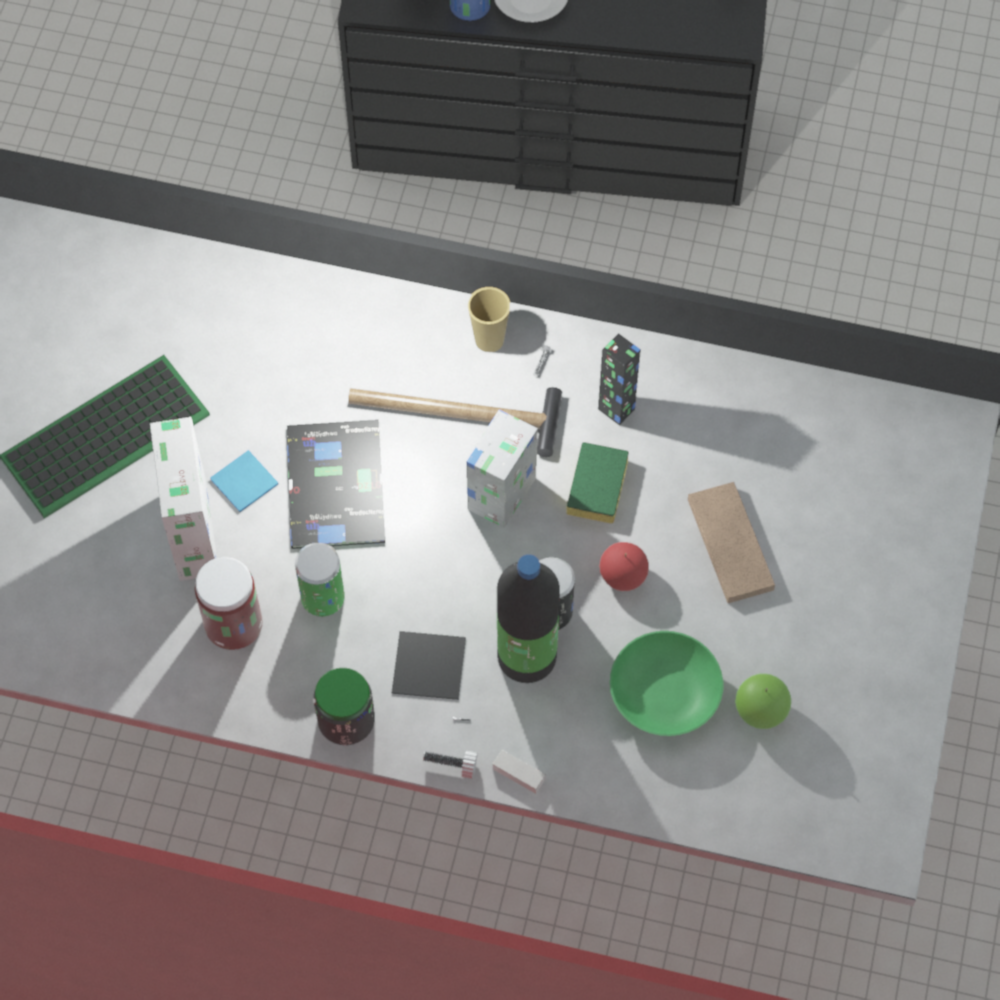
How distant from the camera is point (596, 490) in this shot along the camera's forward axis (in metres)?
3.591

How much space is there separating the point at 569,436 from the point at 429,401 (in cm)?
22.2

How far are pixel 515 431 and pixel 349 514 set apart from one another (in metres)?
0.296

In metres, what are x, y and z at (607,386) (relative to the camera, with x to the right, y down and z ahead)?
(0.163, -0.172, 3.605)

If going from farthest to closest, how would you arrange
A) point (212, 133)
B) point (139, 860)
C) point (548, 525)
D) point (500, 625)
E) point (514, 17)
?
point (212, 133)
point (514, 17)
point (548, 525)
point (500, 625)
point (139, 860)

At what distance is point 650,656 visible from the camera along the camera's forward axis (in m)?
3.487

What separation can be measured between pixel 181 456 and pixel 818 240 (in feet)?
6.287

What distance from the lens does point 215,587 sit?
3389 millimetres

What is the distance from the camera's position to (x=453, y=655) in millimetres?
3498

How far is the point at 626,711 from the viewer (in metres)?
3.436

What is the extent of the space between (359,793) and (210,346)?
101.0 cm

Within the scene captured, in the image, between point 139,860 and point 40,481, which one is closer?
point 139,860

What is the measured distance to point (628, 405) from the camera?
364.9cm

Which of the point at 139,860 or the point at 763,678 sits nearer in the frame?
the point at 139,860

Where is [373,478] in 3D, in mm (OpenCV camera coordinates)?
(-192, -33, 3625)

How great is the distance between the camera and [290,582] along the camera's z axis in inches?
140.03

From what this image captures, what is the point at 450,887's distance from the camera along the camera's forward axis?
14.028 ft
